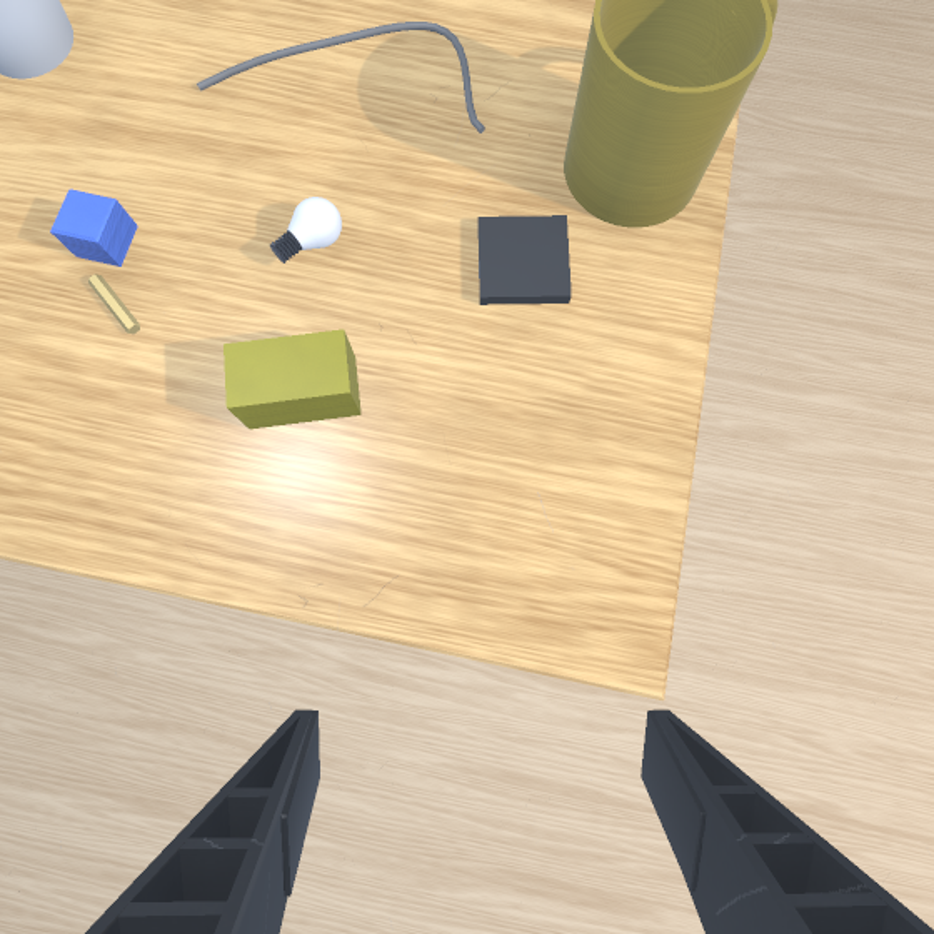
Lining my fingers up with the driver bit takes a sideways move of 20.0 cm to the left.
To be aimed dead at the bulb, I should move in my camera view up.
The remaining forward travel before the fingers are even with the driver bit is 30.8 cm.
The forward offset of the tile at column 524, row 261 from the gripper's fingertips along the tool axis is 30.8 cm.
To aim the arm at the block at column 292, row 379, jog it 8.5 cm to the left and 4.1 cm up.
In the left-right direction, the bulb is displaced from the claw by 8.2 cm to the left.
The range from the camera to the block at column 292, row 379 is 35.3 cm.
